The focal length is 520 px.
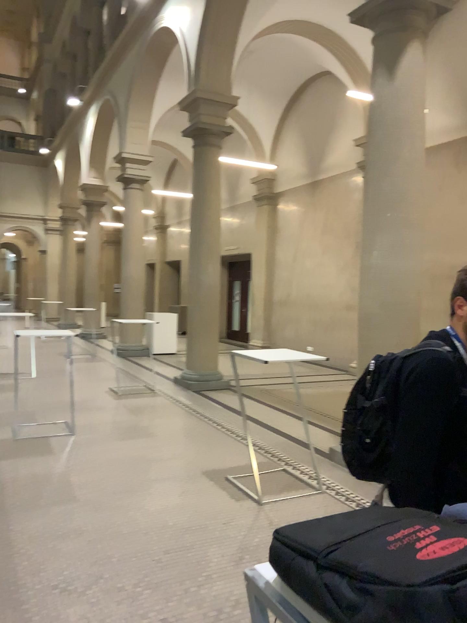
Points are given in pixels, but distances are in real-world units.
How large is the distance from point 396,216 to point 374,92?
1.14 m

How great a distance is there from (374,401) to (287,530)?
2.94ft

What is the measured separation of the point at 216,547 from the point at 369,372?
2003 mm

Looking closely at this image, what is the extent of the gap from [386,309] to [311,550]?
13.0 feet

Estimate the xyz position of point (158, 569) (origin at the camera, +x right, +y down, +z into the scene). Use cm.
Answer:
(-42, 151, 295)

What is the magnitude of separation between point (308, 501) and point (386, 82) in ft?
11.8

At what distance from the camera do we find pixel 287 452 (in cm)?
474

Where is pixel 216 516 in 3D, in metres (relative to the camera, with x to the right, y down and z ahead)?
(-0.11, 1.49, 3.66)

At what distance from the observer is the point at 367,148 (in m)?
4.63

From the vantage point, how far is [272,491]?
162 inches

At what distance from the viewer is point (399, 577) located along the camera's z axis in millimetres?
686

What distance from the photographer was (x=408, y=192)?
457cm

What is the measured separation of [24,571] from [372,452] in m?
2.23

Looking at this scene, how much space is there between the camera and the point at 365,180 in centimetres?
465

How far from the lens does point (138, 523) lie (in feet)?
11.5

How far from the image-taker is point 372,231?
459cm

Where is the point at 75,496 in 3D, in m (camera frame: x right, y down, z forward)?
(-1.18, 1.44, 3.90)

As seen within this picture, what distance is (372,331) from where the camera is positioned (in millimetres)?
4625
